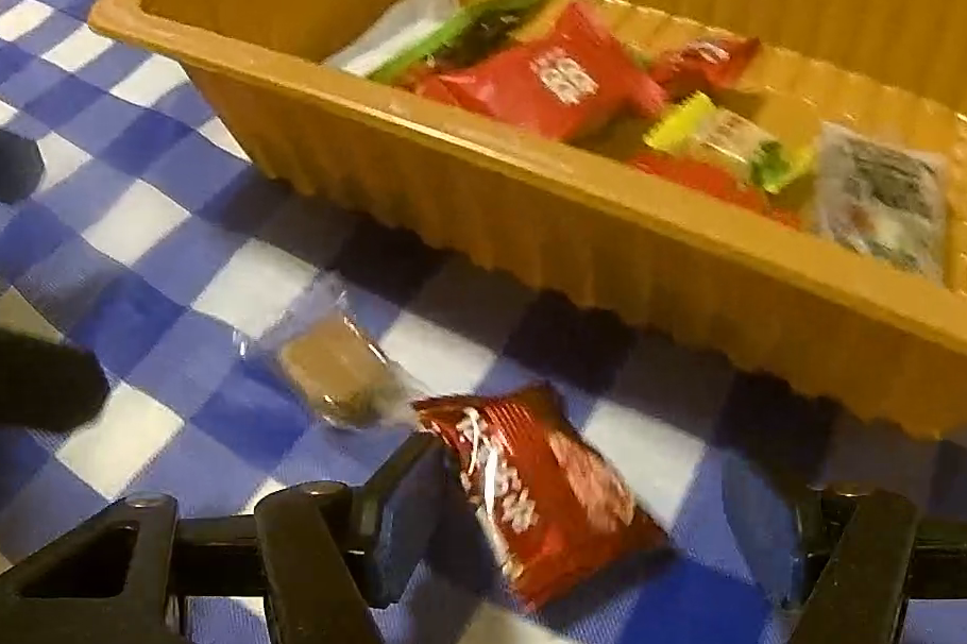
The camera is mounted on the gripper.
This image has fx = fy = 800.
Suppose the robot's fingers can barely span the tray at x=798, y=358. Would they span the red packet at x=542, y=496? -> Yes
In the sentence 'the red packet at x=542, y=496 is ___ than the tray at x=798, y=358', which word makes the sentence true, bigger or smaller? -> Smaller
